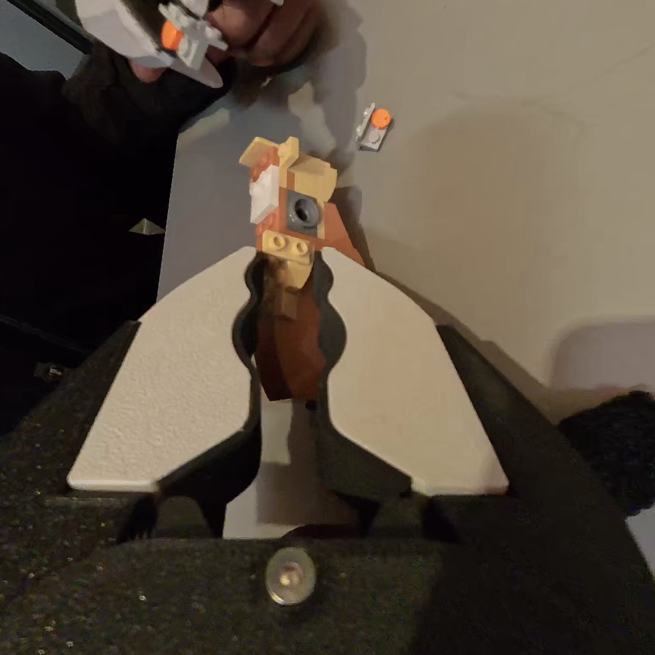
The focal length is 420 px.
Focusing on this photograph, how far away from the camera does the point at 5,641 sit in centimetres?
4.5

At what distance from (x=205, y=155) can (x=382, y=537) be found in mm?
277

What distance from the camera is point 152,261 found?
0.364 meters

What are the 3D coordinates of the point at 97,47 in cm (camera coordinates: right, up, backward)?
(-18.2, 22.2, -29.8)

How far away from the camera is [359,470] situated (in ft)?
0.239

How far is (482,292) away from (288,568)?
11.1 cm

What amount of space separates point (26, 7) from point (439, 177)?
2.688 feet

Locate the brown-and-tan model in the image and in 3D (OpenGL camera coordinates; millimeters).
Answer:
(290, 215), at (-13, 39, -141)

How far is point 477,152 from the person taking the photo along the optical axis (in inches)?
6.06

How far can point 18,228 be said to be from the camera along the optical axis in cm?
27.9

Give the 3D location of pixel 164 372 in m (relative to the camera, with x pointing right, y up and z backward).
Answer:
(-0.032, -0.008, -0.081)

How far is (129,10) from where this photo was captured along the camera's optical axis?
0.373 feet

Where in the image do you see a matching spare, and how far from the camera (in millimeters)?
(374, 128), 180 millimeters

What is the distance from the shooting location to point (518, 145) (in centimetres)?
14.5

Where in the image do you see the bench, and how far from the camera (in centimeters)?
(495, 52), 15.8 centimeters

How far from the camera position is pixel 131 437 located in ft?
0.227

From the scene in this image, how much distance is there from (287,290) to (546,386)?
79 mm
